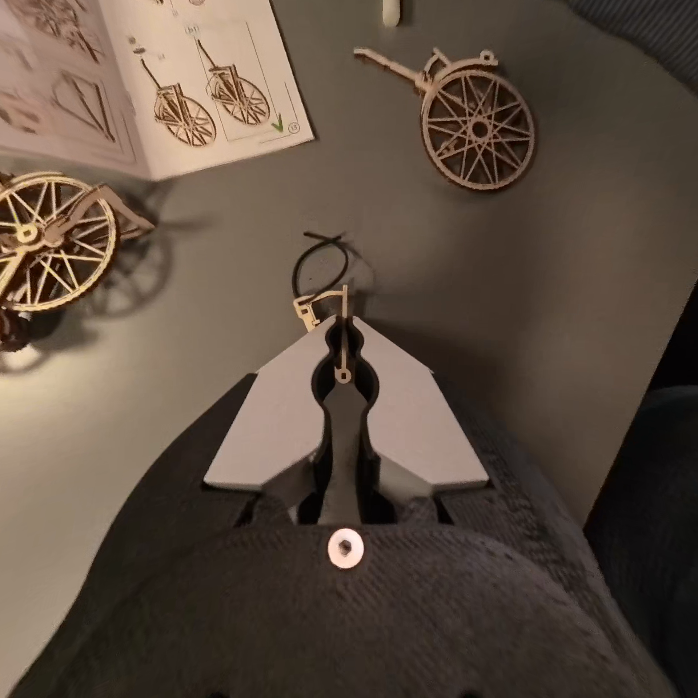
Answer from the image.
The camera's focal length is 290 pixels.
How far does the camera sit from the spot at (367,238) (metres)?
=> Somewhere near 0.159 metres.
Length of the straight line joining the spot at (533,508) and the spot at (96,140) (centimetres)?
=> Straight line: 21.7 centimetres.
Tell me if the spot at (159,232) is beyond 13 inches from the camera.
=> No.
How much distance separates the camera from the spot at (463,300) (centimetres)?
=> Depth: 16.0 centimetres.
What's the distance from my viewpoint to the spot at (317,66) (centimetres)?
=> Depth: 16.4 centimetres.
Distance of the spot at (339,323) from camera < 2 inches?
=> No.
